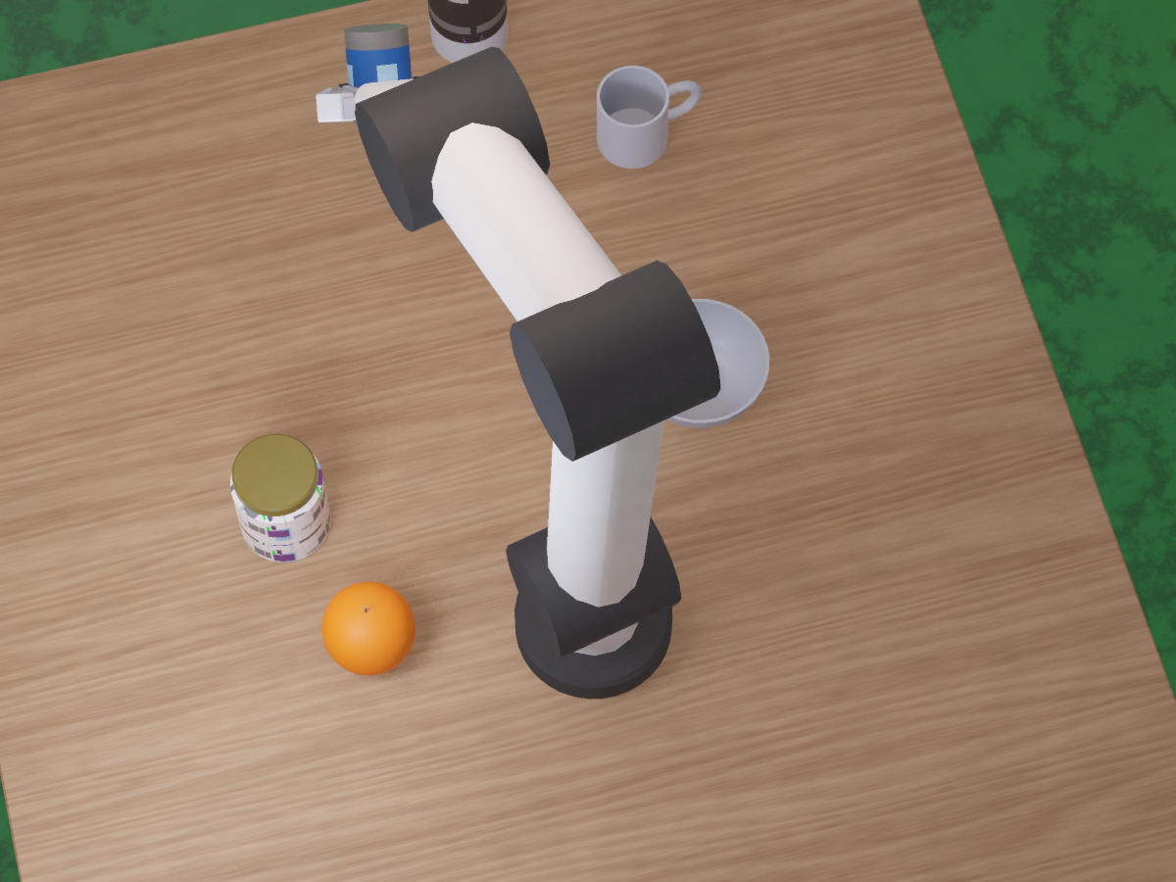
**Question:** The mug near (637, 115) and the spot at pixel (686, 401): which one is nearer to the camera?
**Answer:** The spot at pixel (686, 401)

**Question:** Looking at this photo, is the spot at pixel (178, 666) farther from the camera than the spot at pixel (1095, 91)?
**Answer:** No

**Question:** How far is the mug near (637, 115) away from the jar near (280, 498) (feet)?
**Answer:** 1.9 ft

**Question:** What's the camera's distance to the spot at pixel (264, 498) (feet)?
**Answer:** 8.7 ft

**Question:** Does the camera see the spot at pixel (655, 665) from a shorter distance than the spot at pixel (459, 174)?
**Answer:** No

